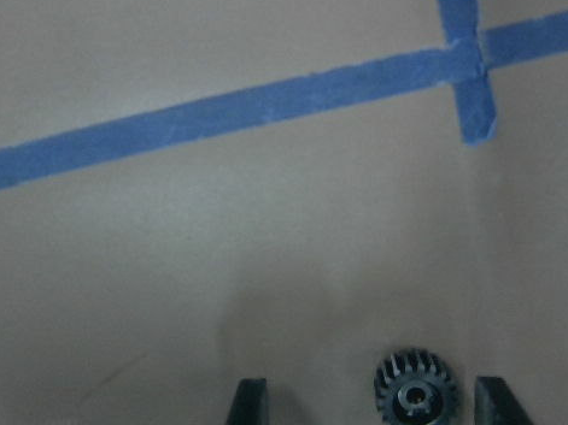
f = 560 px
Camera-to-point [288, 281] range? Measure in m. Tell me briefly.
Looks like 0.153 m.
Camera-to-point [251, 266] range? Measure in m. Tell me briefly.
Looks like 0.153 m.
Camera-to-small black bearing gear located at [416, 394] range? Measure in m. Tell me briefly.
Looks like 0.152 m.
Camera-to-point [548, 365] range? Measure in m. Tell me briefly.
Looks like 0.152 m.
Camera-to-point [275, 243] range? Measure in m. Tell me briefly.
Looks like 0.151 m.
